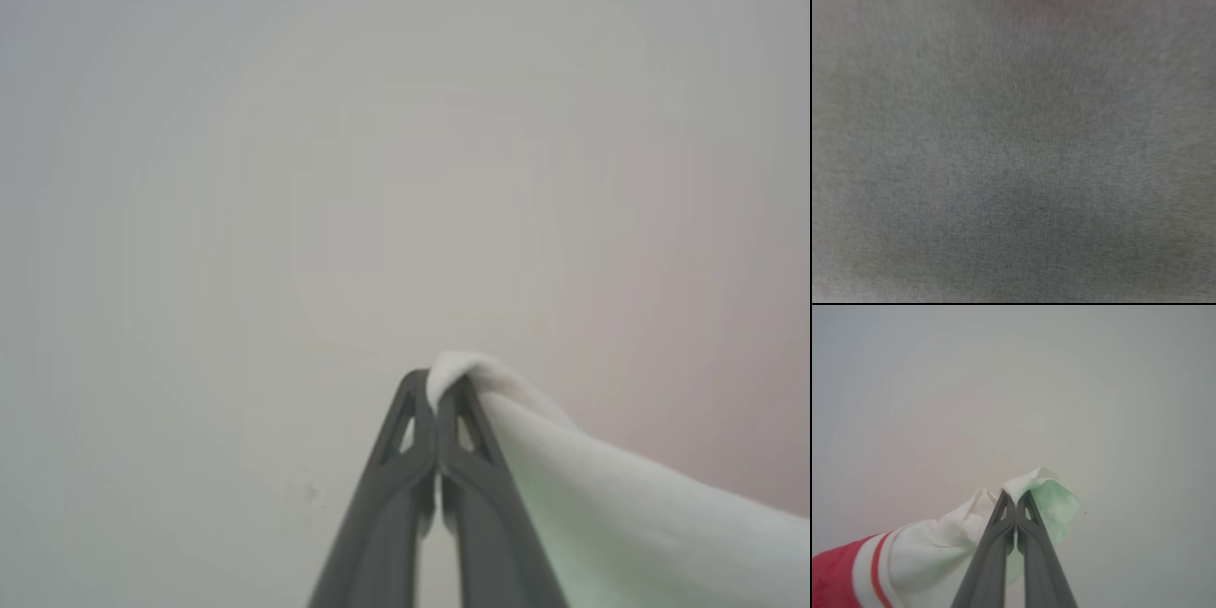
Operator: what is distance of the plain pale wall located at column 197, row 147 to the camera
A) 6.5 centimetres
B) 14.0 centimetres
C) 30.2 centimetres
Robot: C)
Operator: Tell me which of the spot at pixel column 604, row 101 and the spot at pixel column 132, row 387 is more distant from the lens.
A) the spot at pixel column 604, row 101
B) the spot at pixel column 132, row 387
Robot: A)
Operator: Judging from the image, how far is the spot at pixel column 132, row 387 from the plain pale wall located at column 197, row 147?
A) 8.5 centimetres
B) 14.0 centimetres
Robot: B)
